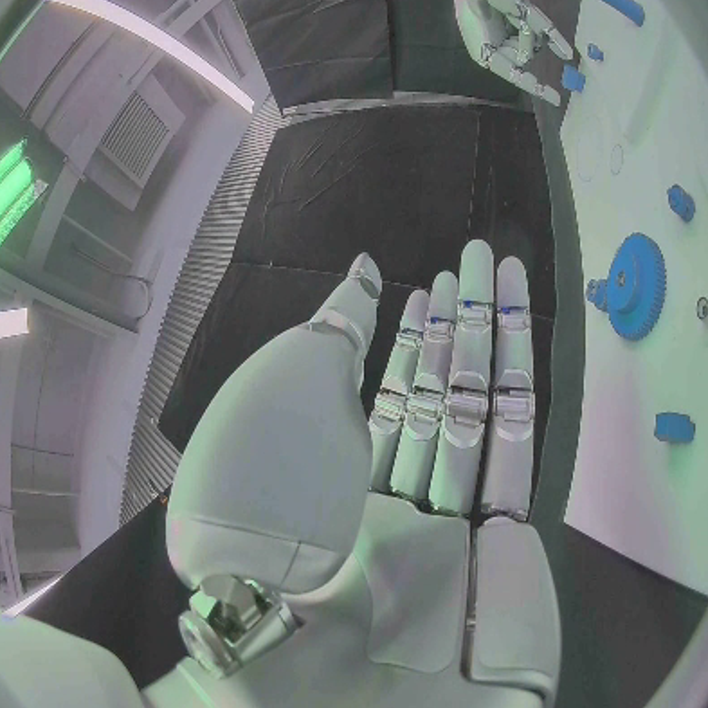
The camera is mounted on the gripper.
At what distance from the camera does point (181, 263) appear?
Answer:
127.5cm
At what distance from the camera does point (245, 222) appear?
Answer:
104.3cm
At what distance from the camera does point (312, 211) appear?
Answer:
88.7cm
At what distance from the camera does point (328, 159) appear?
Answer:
91.2cm
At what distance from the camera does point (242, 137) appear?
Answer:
126.1cm
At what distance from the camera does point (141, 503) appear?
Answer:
105.7cm
